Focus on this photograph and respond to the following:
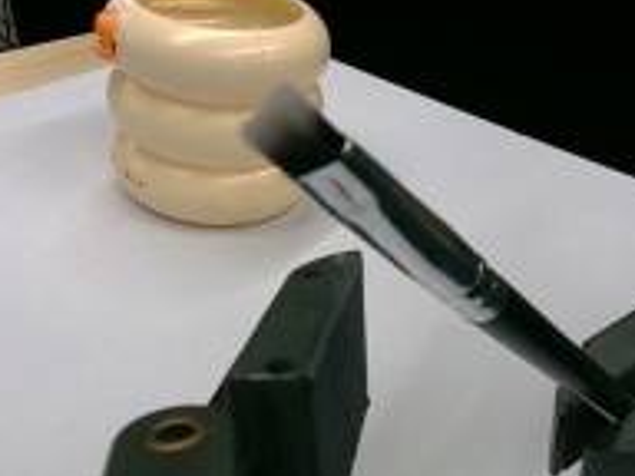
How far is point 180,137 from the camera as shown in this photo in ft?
1.127

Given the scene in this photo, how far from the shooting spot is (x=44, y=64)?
1.864 feet

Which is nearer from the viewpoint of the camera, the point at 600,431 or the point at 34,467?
the point at 600,431

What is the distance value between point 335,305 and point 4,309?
0.854 feet

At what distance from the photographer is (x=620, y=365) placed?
125 mm

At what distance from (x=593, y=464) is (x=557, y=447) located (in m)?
0.011

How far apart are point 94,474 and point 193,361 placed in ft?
0.195

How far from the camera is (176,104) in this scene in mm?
340

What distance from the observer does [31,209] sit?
1.238ft

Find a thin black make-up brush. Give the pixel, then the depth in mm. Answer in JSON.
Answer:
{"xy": [421, 233], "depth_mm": 70}

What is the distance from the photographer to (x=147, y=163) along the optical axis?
364 millimetres

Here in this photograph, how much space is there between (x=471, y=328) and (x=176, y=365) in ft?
0.427

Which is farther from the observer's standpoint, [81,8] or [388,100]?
[81,8]

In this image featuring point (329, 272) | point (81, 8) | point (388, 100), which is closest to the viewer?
point (329, 272)

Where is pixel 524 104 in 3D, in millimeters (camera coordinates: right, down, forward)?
(283, -184, 956)

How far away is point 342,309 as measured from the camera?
9.2 cm

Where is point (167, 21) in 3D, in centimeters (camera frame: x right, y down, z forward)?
(-6.2, -9.2, 32.6)

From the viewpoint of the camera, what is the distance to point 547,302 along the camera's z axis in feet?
1.148
